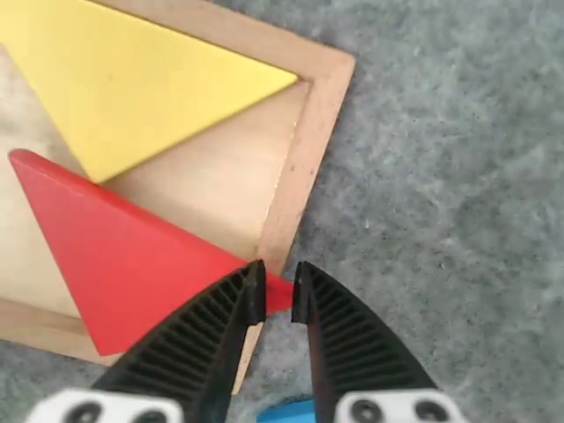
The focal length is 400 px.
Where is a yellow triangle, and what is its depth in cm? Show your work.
Position in the image: (133, 88)
Opposite edges: (97, 181), (154, 23)
Size in the image = √((154 − 97)² + (181 − 23)²) = 168 px
True size ≈ 4.9 cm
Depth = focal length × true size / size in the image = 400 × 4.9 / 168 = 11.7 cm
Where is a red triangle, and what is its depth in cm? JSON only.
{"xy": [115, 256], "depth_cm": 11.8}
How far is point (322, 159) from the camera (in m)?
0.126
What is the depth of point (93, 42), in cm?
11.0
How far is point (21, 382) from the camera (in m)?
0.148
